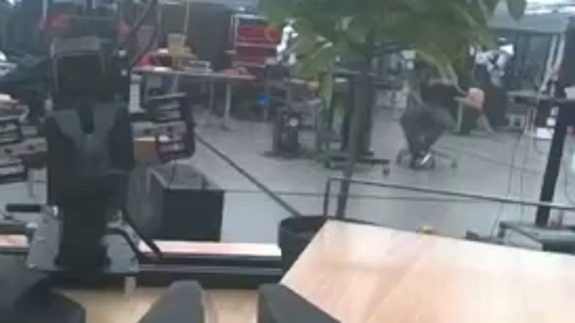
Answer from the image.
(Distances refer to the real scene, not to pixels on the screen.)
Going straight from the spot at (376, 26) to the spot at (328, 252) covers 9.1 in.
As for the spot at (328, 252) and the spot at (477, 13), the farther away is the spot at (477, 13).
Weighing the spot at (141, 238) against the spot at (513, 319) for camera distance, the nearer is the spot at (513, 319).
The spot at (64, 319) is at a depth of 22.4 in.
